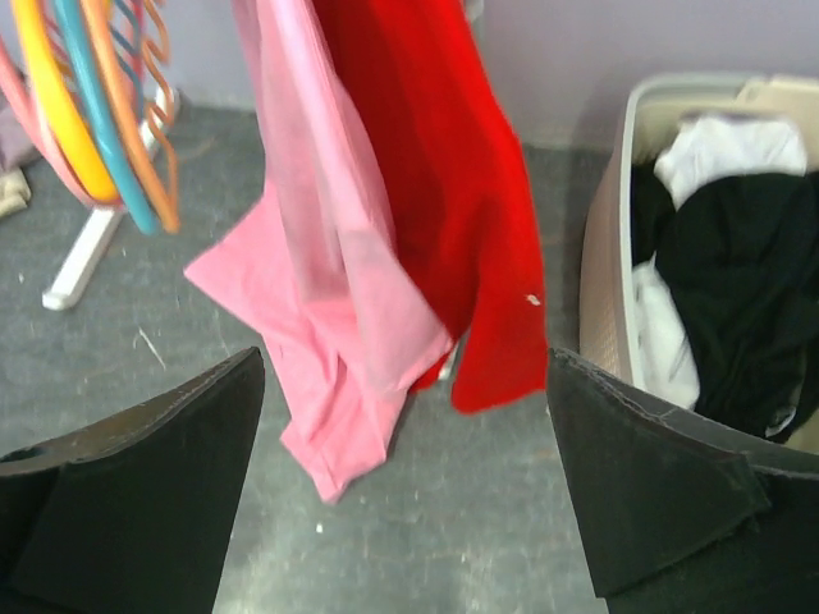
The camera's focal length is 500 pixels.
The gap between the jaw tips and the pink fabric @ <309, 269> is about 0.336 metres.
